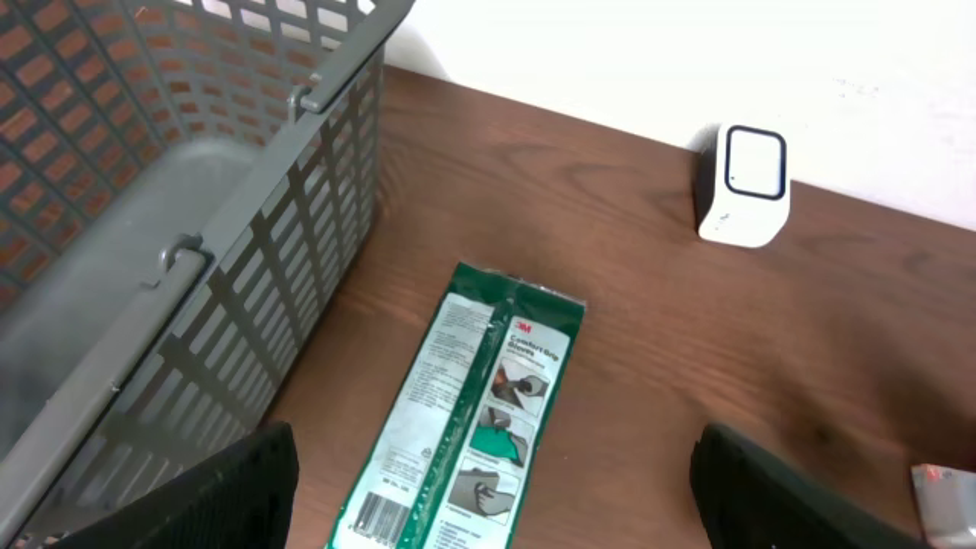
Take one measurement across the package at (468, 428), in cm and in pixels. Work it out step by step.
Physical size ≈ 13.0 cm
Edge pixels: (393, 403), (533, 450)
Size in the image = √((533 − 393)² + (450 − 403)²) = 148 px
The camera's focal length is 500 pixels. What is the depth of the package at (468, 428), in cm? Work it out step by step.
Distance = focal length × physical size ÷ size in the image = 500 × 13.0 ÷ 148 = 43.9 cm
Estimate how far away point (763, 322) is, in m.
0.54
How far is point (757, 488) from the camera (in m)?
0.07
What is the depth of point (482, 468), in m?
0.42
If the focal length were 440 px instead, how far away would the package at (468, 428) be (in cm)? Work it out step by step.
Distance = focal length × physical size ÷ size in the image = 440 × 13.0 ÷ 148 = 38.6 cm
